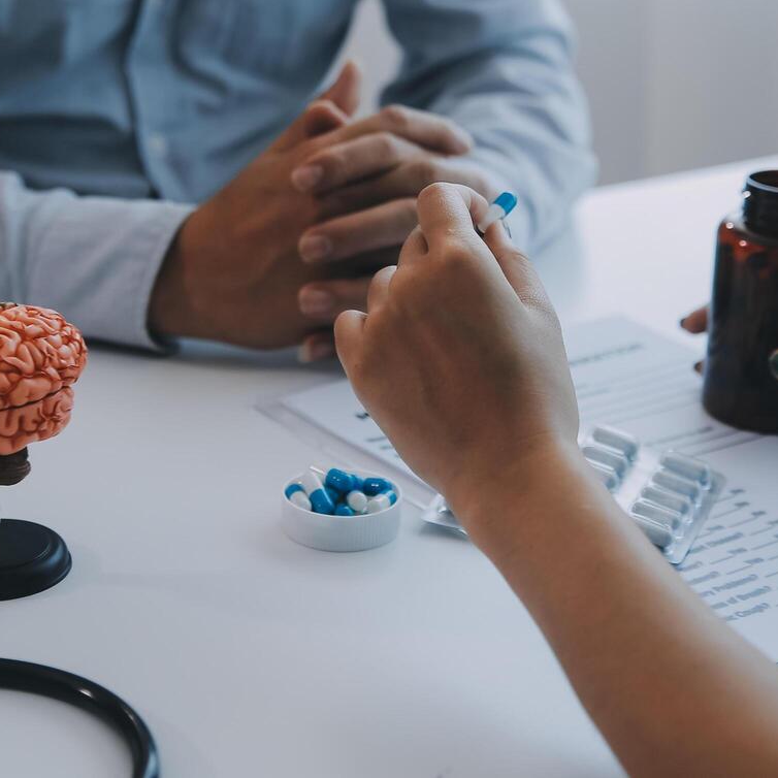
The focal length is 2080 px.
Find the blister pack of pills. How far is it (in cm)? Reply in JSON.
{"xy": [642, 489], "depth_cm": 77.0}
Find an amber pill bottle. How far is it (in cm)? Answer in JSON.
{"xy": [777, 300], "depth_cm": 82.6}
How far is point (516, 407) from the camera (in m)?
0.67
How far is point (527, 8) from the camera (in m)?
1.20
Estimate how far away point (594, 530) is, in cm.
63.3
